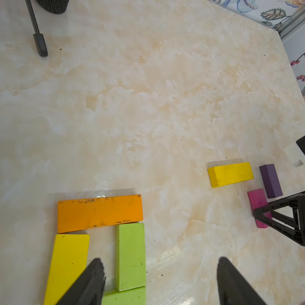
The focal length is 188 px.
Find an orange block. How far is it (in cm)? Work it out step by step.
Pixel: (99, 213)
Edges: (57, 217), (142, 209)
Span in pixels = sqrt((142 - 57)^2 + (217 - 209)^2) = 85 px
Physical span ≈ 8.6 cm
Depth = focal length * physical span / span in pixels = 188 * 8.6 / 85 = 19.0 cm
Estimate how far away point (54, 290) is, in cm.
16.0
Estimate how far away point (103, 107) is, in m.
0.24
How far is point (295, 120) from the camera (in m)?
0.51
